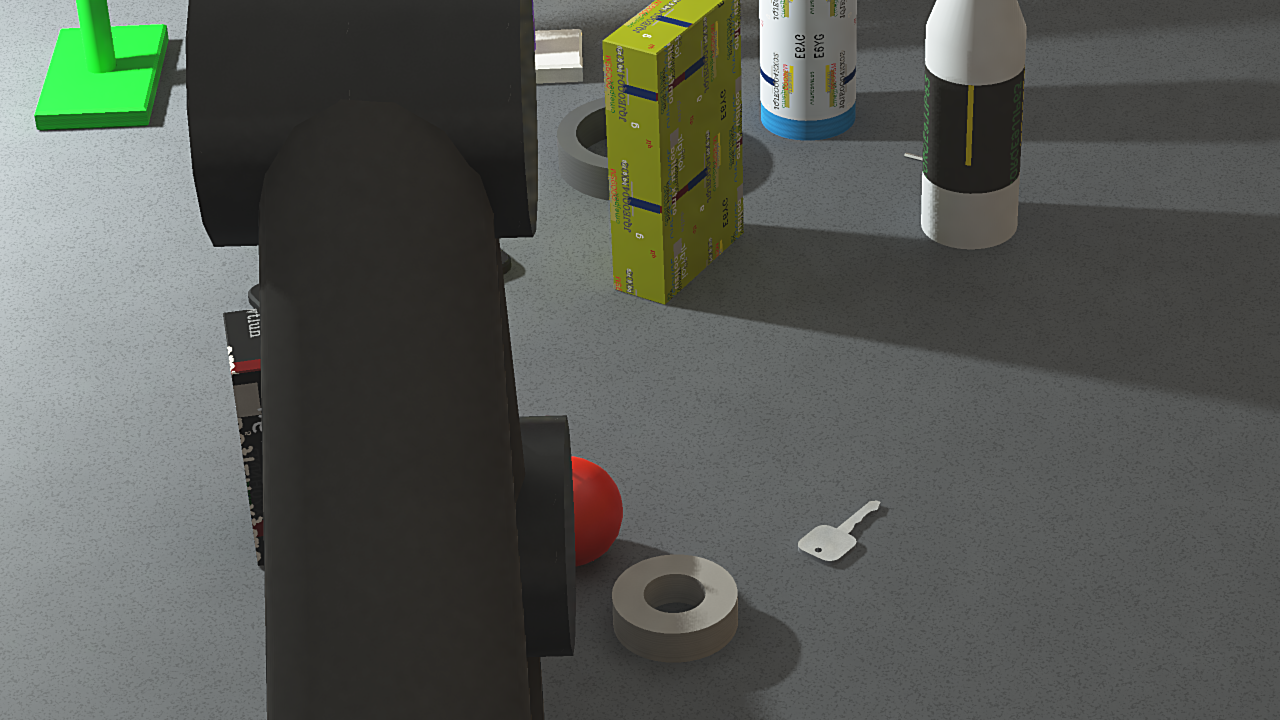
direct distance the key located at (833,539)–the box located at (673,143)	0.9 feet.
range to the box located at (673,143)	5.5 feet.
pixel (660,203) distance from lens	5.5 feet.
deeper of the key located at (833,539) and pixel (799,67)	Pixel (799,67).
